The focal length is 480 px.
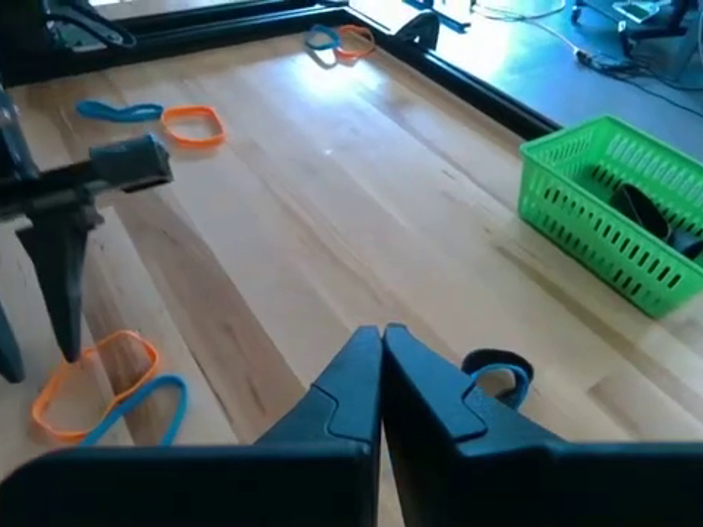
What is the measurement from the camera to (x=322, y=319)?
29.4cm

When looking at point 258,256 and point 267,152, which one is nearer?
point 258,256

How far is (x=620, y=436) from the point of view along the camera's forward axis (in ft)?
0.849

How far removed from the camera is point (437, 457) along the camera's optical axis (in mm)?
64

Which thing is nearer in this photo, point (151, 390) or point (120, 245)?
point (151, 390)

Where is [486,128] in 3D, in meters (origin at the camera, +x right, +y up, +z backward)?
(0.133, 0.134, -0.471)

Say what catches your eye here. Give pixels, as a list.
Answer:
- green basket (655, 220)

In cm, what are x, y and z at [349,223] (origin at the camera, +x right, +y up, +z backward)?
(-0.2, 3.0, -35.8)

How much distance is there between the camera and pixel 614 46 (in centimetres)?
287.4

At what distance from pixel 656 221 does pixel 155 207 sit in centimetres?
36.0

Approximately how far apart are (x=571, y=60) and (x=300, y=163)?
2.864 metres

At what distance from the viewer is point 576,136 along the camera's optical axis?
0.377 meters

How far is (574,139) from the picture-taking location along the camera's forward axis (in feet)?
1.243

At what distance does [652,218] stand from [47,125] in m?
0.496

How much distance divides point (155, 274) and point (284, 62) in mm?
331

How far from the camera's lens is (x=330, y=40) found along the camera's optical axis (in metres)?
0.577

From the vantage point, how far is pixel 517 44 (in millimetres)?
2814

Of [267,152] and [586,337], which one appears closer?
[586,337]
